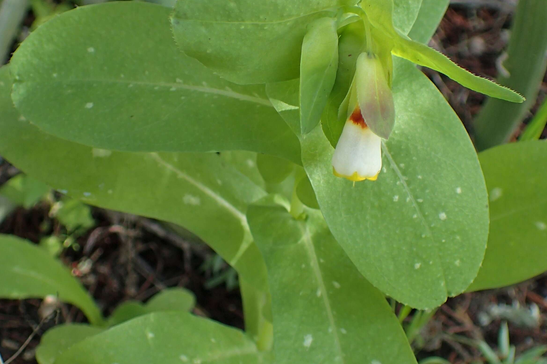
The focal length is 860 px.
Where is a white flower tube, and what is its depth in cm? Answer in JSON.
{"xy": [357, 150], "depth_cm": 15.3}
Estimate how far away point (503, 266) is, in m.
0.205
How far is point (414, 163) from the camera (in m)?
0.169
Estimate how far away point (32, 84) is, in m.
0.176
